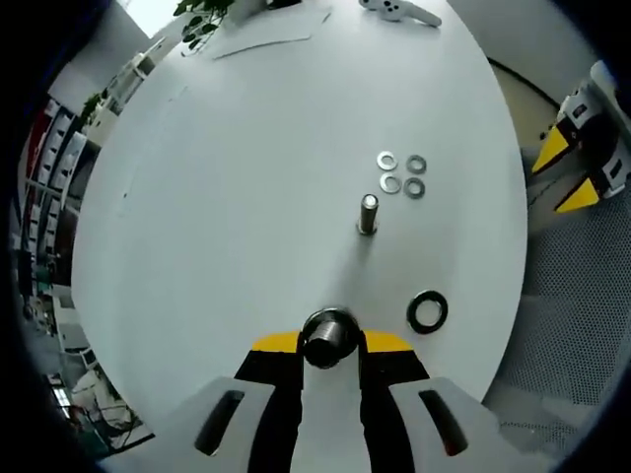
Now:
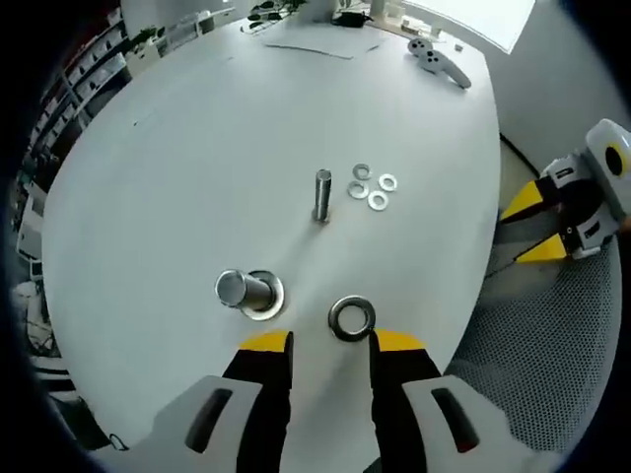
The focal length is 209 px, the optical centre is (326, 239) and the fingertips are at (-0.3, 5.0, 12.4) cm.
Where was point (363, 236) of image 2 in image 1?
[413, 230]
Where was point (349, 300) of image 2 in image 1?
[420, 296]
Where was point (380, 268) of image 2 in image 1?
[438, 256]
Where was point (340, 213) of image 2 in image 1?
[383, 214]
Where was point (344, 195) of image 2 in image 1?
[379, 192]
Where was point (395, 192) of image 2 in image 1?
[427, 173]
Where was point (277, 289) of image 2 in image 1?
[353, 315]
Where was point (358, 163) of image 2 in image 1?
[380, 154]
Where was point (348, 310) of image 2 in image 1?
[423, 306]
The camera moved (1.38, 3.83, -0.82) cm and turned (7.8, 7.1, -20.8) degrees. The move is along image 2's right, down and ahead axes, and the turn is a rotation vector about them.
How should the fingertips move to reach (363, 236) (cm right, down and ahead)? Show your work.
Match in image 1: (413, 230)
Lens distortion: small
Corrected for the turn = (413, 230) rotated by (-7.8, -7.1, 20.8) degrees = (378, 284)
Disparity in y = 284 - 236 = 48 px
Pixels from centre = 284 - 239 = 45 px
Depth = (focal length * move down - pixels from centre * move ahead) / disparity = (209 * 3.83 - 45 * (-0.82)) / 48 = (800.47 - (-36.9)) / 48 = 837.37 / 48 = 17.4 cm
Right of the camera = (x - centre x) * depth / focal length = (363 - 326) * 17.4 / 209 = 3.1 cm
Down from the camera = (y - centre y) * depth / focal length = (236 - 239) * 17.4 / 209 = -0.2 cm
Offset = (right, down, depth) - fingertips = (3.1, -0.2, 17.4) - (-0.3, 5.0, 12.4) = (3.4, -5.2, 5.0) cm
Between the fingers? no
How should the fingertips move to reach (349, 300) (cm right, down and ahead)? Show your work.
Match in image 1: (420, 296)
Lens distortion: too large to triangulate
Depth ≈ 15.3 cm
Right of the camera ≈ 1.8 cm
Down from the camera ≈ 4.6 cm
Offset = (right, down, depth) - fingertips = (1.8, 4.6, 15.3) - (-0.3, 5.0, 12.4) = (2.1, -0.4, 2.9) cm
Between the fingers? no
